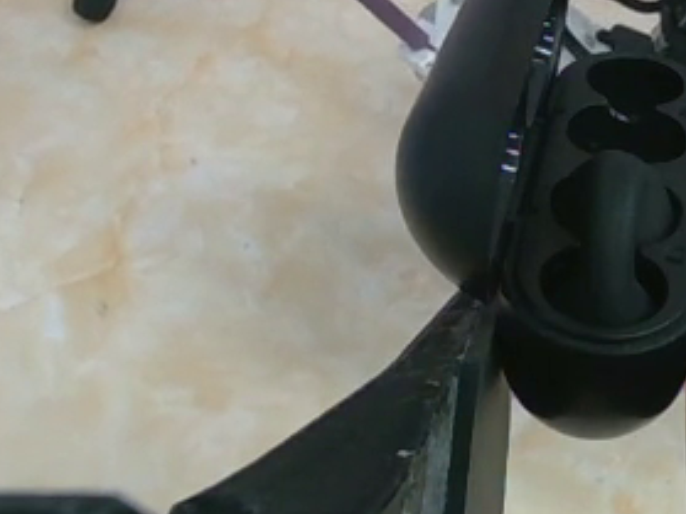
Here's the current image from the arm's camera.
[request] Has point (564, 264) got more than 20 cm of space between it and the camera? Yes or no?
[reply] No.
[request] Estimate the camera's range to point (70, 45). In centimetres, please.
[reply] 57 cm.
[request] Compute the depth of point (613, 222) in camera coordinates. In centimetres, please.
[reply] 12 cm.
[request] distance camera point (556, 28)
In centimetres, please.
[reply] 14 cm.
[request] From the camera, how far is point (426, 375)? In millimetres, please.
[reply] 108 mm.
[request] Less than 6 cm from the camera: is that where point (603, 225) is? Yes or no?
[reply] No.
